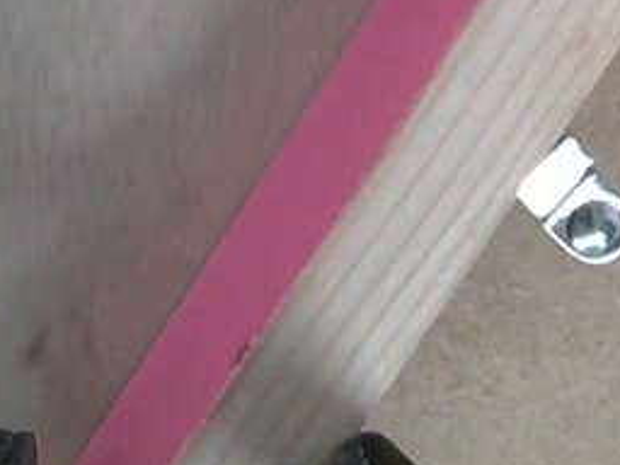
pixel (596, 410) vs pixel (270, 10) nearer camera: Pixel (270, 10)
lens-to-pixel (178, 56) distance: 93 mm
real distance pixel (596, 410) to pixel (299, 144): 50 mm
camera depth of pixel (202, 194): 99 mm
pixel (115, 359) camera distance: 102 mm
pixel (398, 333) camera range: 89 mm
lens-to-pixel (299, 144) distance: 96 mm
